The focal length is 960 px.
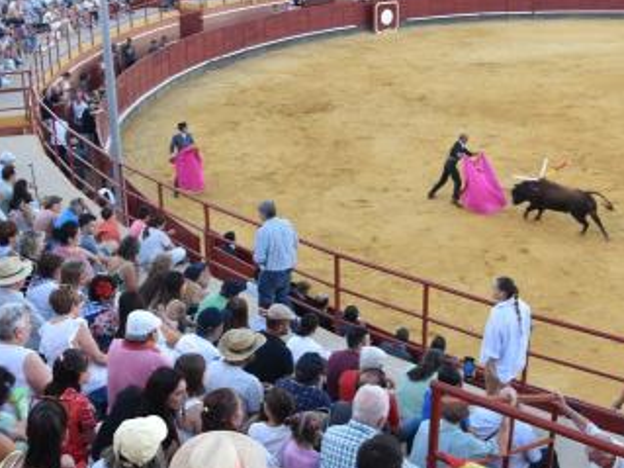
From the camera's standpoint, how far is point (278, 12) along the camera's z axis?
32.8 meters

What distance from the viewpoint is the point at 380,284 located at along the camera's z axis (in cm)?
1239

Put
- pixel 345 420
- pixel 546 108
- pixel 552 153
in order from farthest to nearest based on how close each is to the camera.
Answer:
pixel 546 108 → pixel 552 153 → pixel 345 420

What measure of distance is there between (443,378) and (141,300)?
226 centimetres

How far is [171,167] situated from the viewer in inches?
696

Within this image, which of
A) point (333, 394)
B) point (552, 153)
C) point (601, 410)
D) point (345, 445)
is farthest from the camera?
point (552, 153)

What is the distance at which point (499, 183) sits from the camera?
51.9 feet

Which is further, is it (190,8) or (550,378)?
(190,8)

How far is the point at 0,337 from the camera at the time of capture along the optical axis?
488 centimetres

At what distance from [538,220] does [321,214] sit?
330cm

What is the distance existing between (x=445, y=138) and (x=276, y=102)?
5170mm

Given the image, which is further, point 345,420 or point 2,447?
point 345,420

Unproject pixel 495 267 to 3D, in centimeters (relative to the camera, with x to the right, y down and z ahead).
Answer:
(244, 44, 1281)

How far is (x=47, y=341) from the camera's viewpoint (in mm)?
5567

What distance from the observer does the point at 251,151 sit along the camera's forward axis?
1858 cm

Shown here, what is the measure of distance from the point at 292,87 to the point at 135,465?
2172 cm

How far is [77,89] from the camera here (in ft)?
65.6

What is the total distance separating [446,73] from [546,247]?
43.2ft

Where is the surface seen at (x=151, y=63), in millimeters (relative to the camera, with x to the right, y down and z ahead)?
(-3981, -4220, 23784)

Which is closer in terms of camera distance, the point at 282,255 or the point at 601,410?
the point at 601,410

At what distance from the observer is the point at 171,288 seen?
704 cm

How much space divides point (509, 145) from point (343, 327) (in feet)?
33.8

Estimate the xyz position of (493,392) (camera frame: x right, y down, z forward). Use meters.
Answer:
(1.45, 1.27, 7.69)
